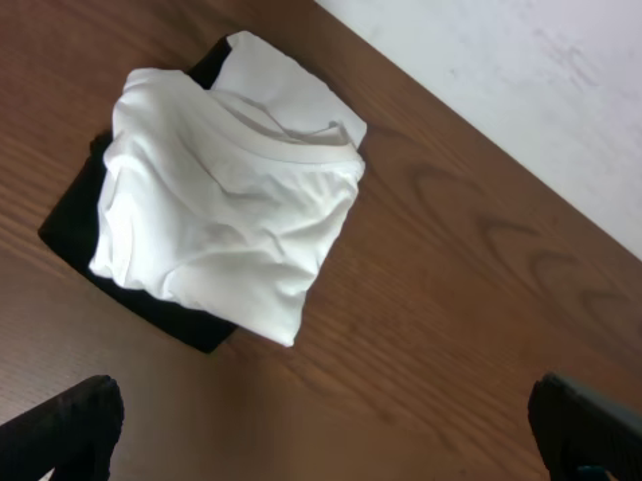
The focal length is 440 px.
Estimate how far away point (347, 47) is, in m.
0.466
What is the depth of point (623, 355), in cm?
61.1
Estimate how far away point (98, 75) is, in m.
0.362
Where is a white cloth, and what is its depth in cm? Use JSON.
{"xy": [227, 195], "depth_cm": 32.5}
